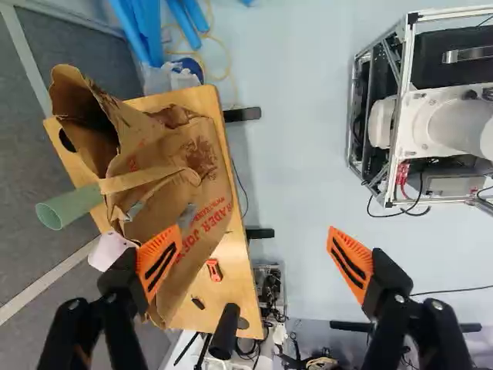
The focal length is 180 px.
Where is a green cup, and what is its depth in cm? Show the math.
Location: (64, 208)
Edge pixels: (65, 193), (74, 219)
Span in the image = √((74 − 65)² + (219 − 193)²) = 28 px
Physical span ≈ 7.9 cm
Depth = focal length × physical span / span in the image = 180 × 7.9 / 28 = 50.8 cm
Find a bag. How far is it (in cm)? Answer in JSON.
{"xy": [156, 161], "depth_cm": 35.6}
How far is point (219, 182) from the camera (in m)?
0.499
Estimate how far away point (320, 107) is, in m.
1.044
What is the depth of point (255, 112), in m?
1.095
